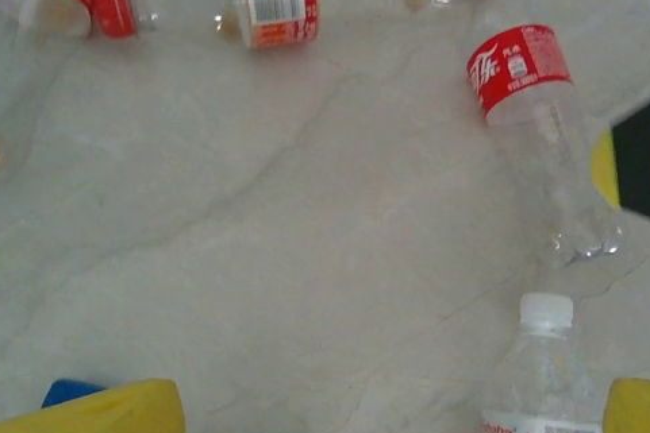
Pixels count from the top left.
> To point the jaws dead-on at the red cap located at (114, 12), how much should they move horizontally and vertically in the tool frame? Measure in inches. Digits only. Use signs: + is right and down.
[-6.3, -1.6]
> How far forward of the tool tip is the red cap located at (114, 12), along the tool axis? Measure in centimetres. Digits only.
25.8
